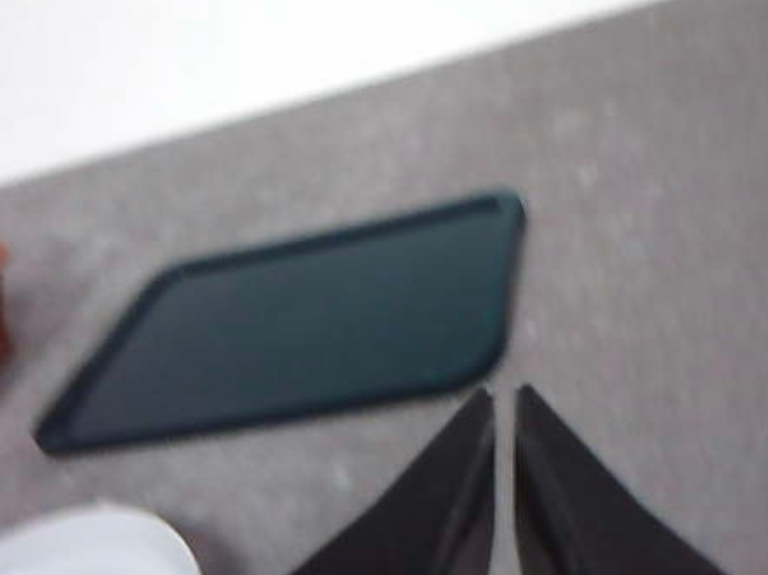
Prompt: Which vertical way does the arm shift, in its camera's picture, to aim straight at the white plate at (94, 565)?
a: up b: down
Response: b: down

Prompt: Given the gripper's current pointing direction, how far ahead of the fingertips is the white plate?
a: 419 mm b: 298 mm c: 151 mm d: 212 mm
Response: c: 151 mm

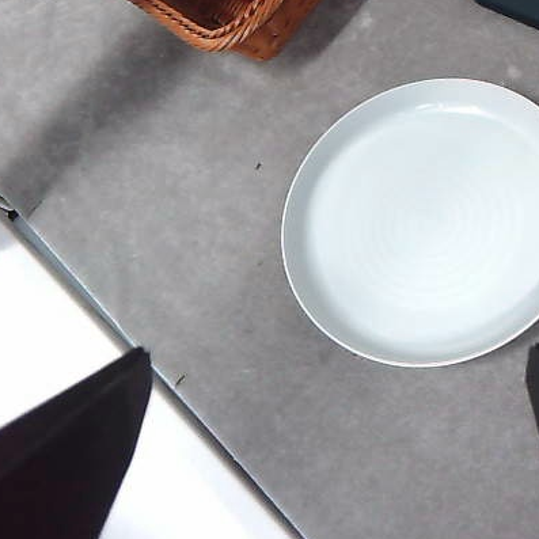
Prompt: Given the gripper's current pointing direction, how far ahead of the fingertips is the white plate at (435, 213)?
a: 249 mm b: 516 mm
Response: a: 249 mm

